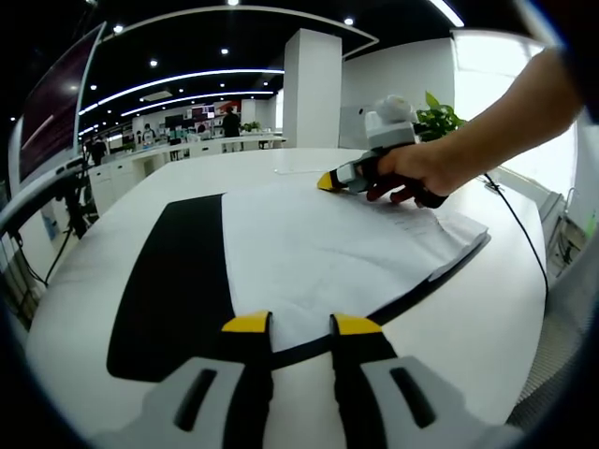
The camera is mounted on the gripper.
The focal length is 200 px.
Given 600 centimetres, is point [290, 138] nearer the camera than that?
Yep
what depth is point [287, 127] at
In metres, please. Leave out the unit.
2.803
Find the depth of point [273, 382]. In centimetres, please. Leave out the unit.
8.1
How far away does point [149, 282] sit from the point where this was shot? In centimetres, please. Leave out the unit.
13.6
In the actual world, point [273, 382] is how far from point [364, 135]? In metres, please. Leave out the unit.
3.495
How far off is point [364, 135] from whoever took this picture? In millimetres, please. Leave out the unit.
2990
